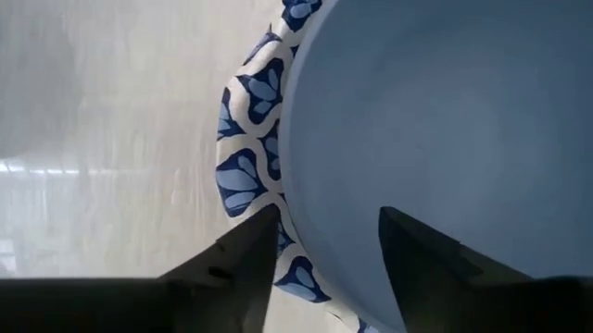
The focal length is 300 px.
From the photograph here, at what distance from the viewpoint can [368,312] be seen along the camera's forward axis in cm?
11.5

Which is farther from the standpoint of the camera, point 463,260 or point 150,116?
point 150,116

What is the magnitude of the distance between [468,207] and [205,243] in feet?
0.493

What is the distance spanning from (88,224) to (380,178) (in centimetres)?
17.9

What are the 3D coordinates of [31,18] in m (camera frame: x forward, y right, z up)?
(0.182, -0.164, 0.092)

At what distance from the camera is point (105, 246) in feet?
0.609

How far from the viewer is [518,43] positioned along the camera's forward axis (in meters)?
0.136

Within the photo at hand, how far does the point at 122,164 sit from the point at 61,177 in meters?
0.040

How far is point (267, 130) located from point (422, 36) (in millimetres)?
85

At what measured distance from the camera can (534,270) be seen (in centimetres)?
13.4

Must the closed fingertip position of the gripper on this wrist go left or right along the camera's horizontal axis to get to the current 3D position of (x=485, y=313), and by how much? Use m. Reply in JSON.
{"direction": "right", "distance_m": 0.023}

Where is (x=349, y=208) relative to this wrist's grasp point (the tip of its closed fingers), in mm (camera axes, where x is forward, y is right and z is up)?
(29, 13, 0)

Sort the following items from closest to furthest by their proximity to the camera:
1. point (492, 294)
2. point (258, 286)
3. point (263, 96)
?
point (492, 294), point (258, 286), point (263, 96)

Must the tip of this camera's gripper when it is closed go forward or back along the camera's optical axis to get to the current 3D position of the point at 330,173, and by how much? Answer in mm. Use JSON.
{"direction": "forward", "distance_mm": 27}

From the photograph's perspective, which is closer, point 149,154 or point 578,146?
point 578,146

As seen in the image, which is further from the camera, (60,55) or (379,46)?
(60,55)

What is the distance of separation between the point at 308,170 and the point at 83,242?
0.157 m

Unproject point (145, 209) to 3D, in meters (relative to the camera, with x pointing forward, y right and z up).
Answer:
(0.185, -0.095, -0.025)

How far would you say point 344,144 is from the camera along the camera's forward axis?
0.140 m

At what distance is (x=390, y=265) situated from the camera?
0.093m

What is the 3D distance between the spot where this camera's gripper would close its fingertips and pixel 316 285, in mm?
30

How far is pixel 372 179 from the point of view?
0.477ft

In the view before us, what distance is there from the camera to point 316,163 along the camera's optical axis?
13.3cm

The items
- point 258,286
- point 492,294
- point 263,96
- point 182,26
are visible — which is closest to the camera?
point 492,294

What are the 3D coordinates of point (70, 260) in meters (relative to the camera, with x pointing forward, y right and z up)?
(0.186, -0.144, -0.058)

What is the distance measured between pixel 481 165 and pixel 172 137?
0.174 meters

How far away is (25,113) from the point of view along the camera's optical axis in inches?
7.21
